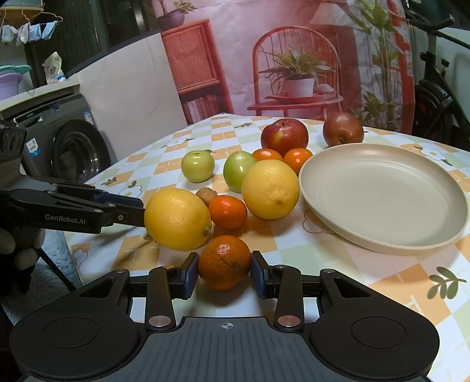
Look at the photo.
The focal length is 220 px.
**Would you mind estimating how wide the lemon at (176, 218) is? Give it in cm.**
Approx. 6.1 centimetres.

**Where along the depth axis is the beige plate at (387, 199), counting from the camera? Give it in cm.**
Approx. 18.4 centimetres.

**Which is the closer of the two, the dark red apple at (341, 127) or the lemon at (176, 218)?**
The lemon.

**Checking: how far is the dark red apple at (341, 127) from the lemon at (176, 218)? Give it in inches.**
Approx. 10.0 inches.

